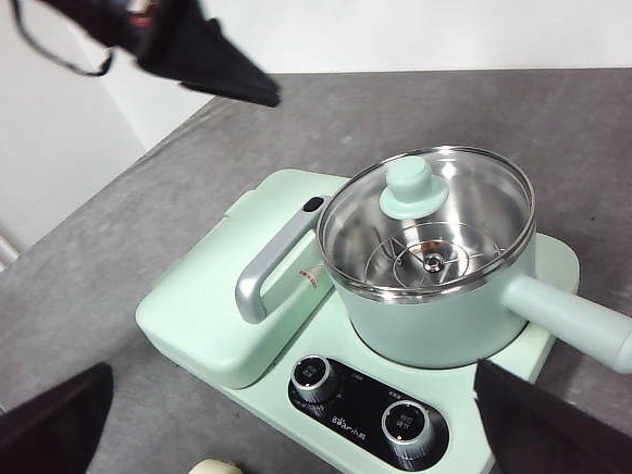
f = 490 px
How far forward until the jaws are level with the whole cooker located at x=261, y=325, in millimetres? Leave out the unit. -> 268
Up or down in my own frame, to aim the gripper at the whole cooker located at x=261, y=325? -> down
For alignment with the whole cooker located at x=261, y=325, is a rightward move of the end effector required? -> nope
